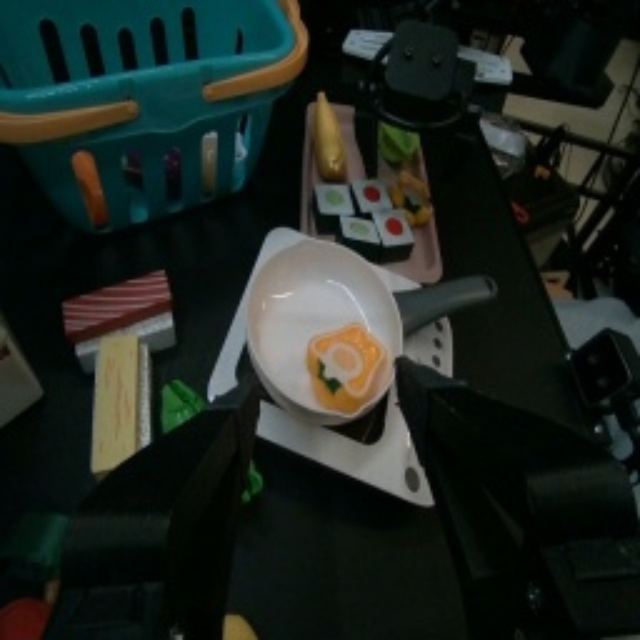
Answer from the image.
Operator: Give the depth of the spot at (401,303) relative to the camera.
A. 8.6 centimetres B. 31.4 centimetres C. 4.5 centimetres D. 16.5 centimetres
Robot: B. 31.4 centimetres
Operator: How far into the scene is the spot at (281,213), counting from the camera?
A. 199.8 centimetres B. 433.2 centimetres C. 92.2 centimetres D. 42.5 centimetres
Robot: D. 42.5 centimetres
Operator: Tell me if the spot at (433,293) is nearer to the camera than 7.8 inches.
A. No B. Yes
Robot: A. No
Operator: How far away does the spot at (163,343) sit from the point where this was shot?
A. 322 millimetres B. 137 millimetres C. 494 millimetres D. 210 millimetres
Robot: A. 322 millimetres
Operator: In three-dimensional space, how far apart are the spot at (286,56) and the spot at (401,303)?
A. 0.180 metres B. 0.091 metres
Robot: A. 0.180 metres
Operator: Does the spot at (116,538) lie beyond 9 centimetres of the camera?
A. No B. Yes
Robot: A. No
